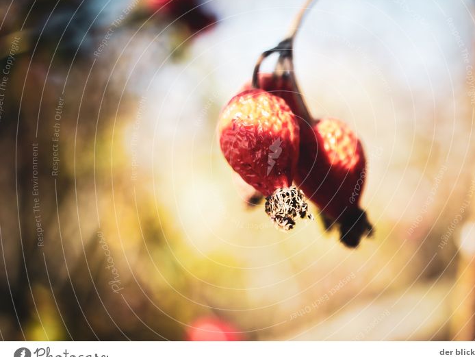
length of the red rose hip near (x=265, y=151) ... 2.0 cm
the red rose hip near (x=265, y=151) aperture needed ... 1.0 cm
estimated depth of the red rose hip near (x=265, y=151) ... 8.2 cm
